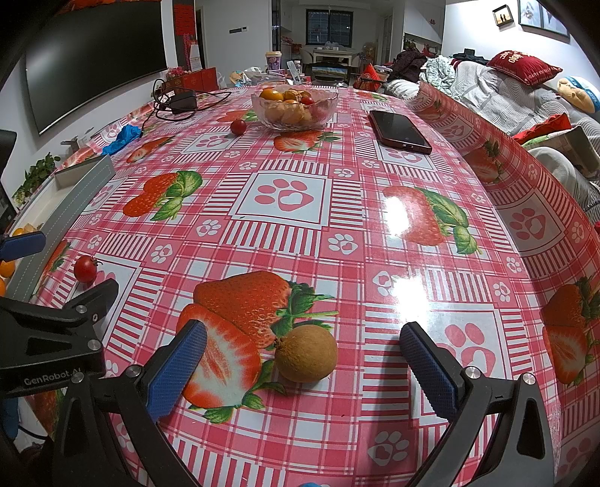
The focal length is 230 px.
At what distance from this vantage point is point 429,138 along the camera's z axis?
0.302m

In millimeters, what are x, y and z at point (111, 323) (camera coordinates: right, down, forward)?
(-125, 44, 108)

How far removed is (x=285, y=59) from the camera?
4076mm

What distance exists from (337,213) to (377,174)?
79 mm

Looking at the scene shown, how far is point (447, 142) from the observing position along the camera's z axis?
0.291 m

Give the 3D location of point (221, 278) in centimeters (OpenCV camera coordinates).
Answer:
(-4.9, 1.3, 13.3)

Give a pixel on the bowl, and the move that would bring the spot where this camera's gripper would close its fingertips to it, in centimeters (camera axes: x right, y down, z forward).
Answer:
(294, 106), offset (-1.1, -22.4, 11.7)

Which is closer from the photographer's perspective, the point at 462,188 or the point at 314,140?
the point at 462,188

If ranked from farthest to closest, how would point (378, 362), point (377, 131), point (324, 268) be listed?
point (377, 131) → point (324, 268) → point (378, 362)

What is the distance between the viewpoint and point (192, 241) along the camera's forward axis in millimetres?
152

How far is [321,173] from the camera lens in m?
0.210

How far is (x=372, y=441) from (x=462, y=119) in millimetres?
466

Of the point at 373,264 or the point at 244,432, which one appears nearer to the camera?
the point at 244,432

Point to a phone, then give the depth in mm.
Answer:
(398, 131), 284 mm

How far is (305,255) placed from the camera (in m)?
0.146

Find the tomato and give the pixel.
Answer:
(85, 268)

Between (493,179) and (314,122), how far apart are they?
248 millimetres

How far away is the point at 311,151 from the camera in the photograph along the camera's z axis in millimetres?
241

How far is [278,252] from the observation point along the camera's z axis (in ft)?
0.480

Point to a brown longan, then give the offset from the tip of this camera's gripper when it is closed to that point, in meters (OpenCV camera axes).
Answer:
(306, 353), offset (0.000, 0.002, -0.044)

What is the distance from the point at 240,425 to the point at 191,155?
0.284 m
